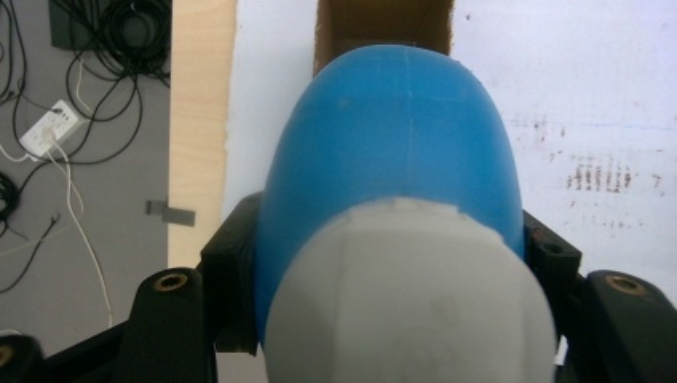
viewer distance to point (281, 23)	40.8 centimetres
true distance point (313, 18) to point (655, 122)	41.7 centimetres
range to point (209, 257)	8.2 centimetres
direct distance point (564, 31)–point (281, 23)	32.8 centimetres
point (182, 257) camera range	45.5 centimetres
